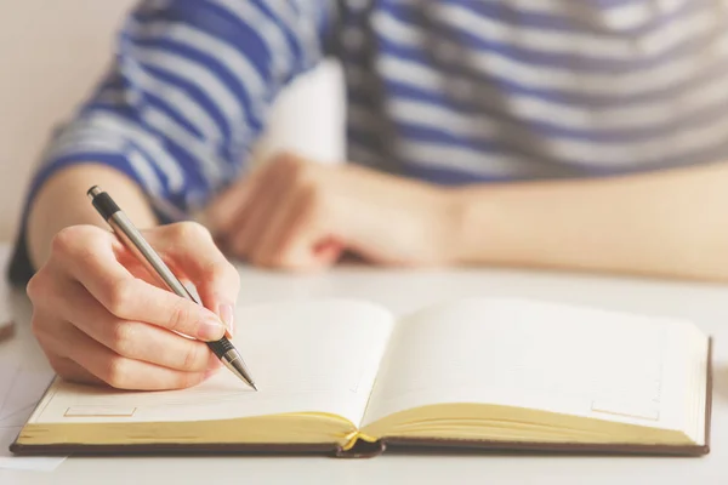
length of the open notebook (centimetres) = 29.4
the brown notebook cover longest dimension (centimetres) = 29.6
